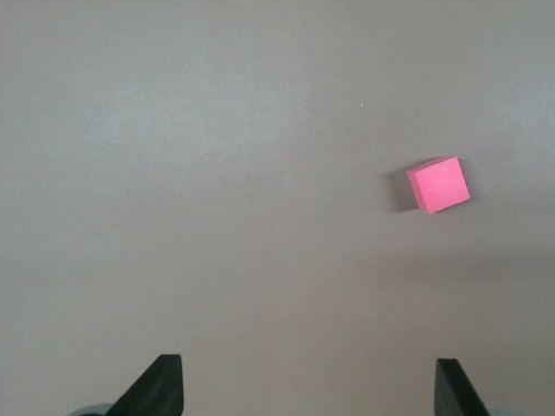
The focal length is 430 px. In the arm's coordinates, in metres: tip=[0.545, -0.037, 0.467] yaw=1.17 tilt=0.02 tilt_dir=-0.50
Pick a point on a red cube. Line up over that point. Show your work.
Red cube: pixel (439, 184)
Where the gripper would land: (330, 226)
Error right in the picture ≈ 0.145 m
Error up in the picture ≈ 0.061 m
Picture right, in the arm's axes = (cos(yaw), sin(yaw)) = (cos(1.17), sin(1.17)) = (0.390, 0.921)
Picture up, in the arm's axes = (-sin(yaw), cos(yaw)) = (-0.921, 0.390)
Move = error right * picture right + error up * picture up = 0.145 * (0.390, 0.921) + 0.061 * (-0.921, 0.390) = (0.000, 0.157) m
Target = tip + move = (0.545, -0.037) + (0.000, 0.157) = (0.545, 0.120) m
Distance to move = sqrt(0.000^2 + 0.157^2) = 0.157 m
Lined up already (within 0.02 m)? 0.157 >= 0.02, so no
